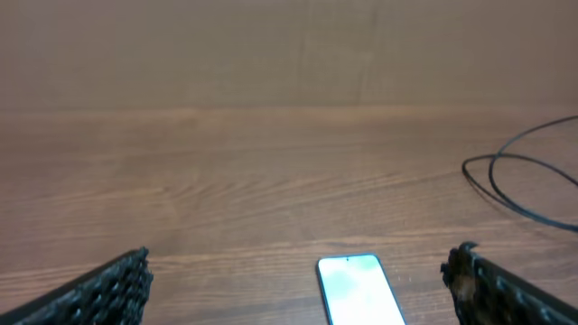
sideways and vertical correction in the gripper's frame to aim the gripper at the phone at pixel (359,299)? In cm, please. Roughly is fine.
right 7 and down 19

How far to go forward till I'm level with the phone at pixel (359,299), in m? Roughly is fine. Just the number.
0.14

